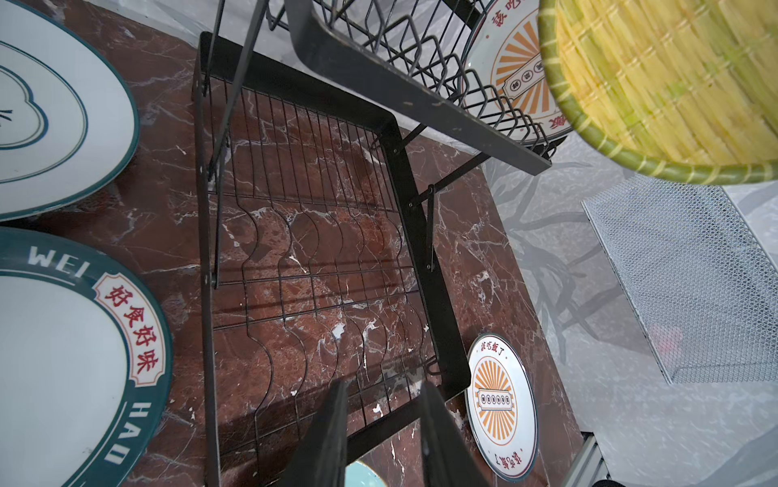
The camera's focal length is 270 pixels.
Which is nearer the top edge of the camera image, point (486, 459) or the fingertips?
The fingertips.

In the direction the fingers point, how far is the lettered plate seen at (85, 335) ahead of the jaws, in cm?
Approximately 8.7 centimetres.

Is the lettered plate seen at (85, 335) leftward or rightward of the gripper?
Left.

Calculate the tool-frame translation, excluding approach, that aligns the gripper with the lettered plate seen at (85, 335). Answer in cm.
22.2 centimetres to the left and 5.9 centimetres down.

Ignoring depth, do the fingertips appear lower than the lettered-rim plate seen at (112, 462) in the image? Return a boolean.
False.

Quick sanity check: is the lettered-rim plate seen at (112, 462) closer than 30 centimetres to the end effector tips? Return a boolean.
True

